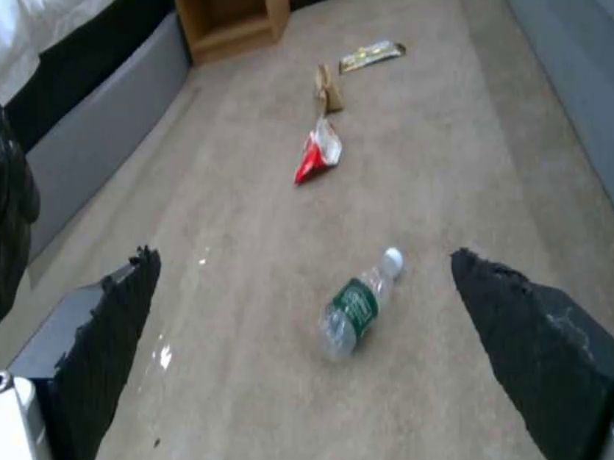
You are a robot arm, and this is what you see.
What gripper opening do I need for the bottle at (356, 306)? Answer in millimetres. My estimate is 60 mm.
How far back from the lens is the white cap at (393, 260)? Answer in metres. 0.572 m from the camera.
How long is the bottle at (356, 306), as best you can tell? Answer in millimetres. It's about 177 mm long.
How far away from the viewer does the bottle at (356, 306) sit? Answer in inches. Roughly 20.0 in from the viewpoint.
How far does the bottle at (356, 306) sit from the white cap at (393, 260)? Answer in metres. approx 0.109 m
